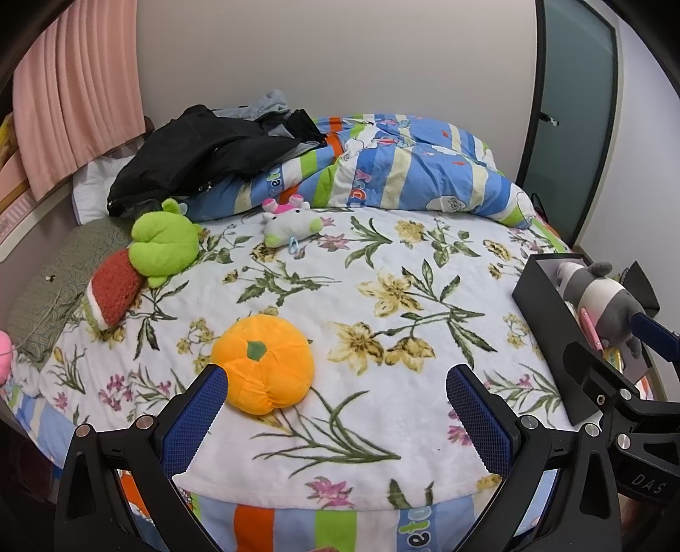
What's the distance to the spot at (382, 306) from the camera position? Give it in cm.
47.4 cm
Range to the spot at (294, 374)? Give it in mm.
322 mm
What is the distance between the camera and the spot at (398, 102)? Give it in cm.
101.3 cm
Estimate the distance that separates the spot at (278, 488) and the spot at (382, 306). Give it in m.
0.348 m
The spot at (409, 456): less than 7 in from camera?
No
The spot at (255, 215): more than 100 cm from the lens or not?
No
